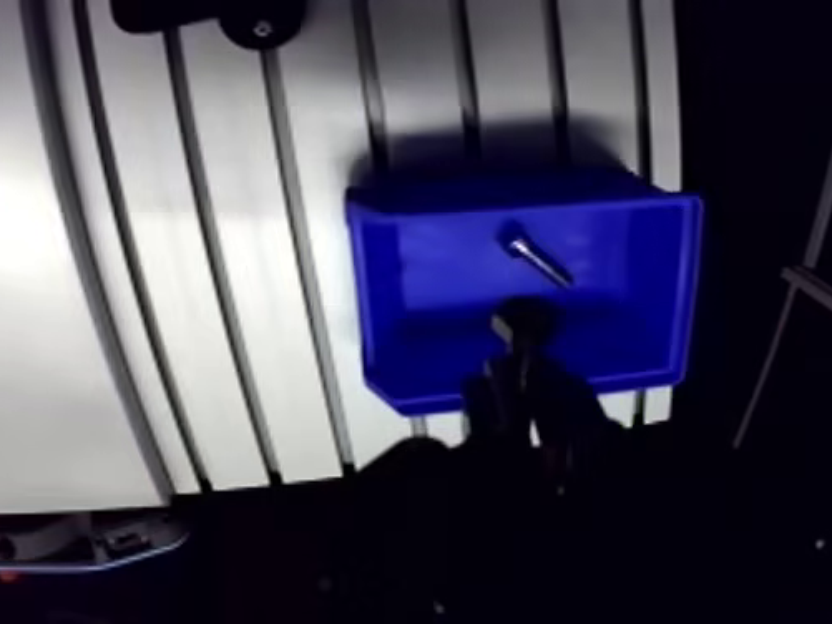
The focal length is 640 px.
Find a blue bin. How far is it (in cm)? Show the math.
Location: (616, 228)
Edges: (360, 299), (697, 281)
Apparent span = √((697 − 360)² + (299 − 281)²) = 337 px
True span ≈ 17.2 cm
Depth = focal length × true span / apparent span = 640 × 17.2 / 337 = 32.7 cm
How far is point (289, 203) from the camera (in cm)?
34.4
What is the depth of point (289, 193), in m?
0.34
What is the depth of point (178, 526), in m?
0.42
